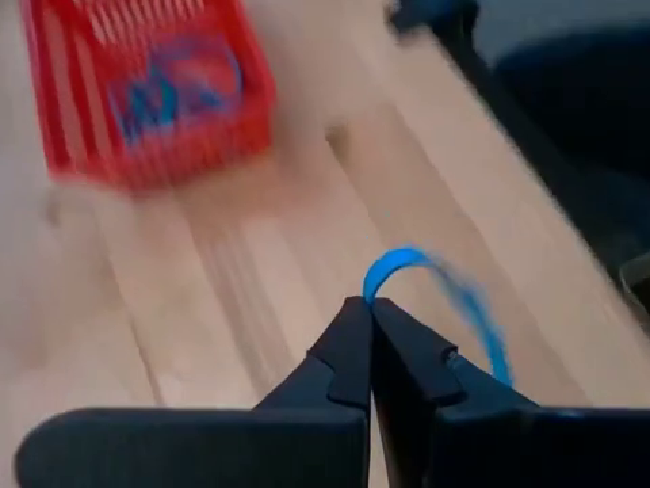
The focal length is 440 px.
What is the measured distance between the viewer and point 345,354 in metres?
0.07

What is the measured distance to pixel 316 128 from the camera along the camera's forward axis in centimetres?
26.0

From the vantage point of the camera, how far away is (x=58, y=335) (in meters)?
0.23

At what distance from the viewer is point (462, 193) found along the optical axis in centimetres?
23.8

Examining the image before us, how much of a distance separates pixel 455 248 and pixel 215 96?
170 mm

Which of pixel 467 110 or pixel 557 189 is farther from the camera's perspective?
pixel 467 110

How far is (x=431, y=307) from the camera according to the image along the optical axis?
0.720ft

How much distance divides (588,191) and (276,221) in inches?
6.60

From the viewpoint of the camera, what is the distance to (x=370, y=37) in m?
0.28

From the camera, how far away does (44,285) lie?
24.5 cm

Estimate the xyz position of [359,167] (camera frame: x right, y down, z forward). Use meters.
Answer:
(0.020, -0.043, 0.249)

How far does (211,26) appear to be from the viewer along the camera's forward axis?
0.954ft

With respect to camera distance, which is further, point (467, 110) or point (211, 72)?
point (211, 72)

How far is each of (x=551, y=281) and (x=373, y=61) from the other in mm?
165

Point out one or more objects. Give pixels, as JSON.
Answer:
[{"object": "blue rubber band", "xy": [398, 259]}]

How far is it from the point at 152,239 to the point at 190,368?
0.249 feet

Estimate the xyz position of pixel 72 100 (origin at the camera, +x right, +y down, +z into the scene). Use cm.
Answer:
(-13.4, -7.6, 23.3)

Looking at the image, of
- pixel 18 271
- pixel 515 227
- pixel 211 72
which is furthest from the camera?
pixel 211 72
